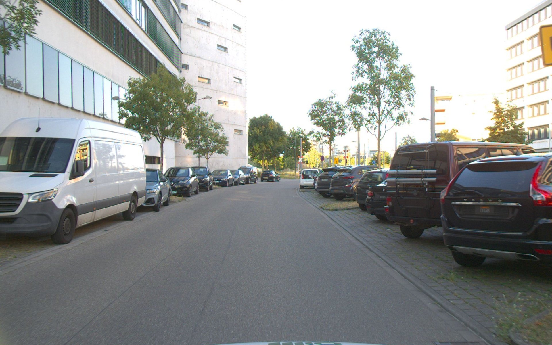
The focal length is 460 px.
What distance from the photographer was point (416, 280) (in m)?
6.63

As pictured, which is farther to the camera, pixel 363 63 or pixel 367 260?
pixel 363 63

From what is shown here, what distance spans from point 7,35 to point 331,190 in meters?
17.0

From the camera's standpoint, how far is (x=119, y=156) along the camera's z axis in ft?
40.5

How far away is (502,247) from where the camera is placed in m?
6.01

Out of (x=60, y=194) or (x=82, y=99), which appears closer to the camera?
(x=60, y=194)

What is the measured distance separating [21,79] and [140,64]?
53.2 ft

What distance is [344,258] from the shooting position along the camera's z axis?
322 inches

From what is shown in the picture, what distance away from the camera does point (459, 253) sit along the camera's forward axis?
23.5 feet

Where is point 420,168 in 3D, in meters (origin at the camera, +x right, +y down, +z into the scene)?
(2.76, -0.02, 9.18)

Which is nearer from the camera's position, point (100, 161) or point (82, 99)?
point (100, 161)

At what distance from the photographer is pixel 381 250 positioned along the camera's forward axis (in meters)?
8.81

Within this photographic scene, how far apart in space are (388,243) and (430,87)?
23.4 meters

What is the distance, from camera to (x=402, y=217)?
9628mm

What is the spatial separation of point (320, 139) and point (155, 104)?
16.4 metres

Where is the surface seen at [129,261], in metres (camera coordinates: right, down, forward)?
(-2.45, 1.42, 7.54)

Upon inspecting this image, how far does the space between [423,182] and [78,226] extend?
281 inches

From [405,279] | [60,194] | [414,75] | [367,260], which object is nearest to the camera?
[405,279]

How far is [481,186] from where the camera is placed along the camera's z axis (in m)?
6.43

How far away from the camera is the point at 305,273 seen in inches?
271

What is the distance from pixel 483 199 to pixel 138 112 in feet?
56.5

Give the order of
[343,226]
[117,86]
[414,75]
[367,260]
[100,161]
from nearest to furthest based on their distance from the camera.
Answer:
1. [367,260]
2. [100,161]
3. [343,226]
4. [414,75]
5. [117,86]

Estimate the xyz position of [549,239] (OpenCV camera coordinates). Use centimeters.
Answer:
(332, 82, 572)
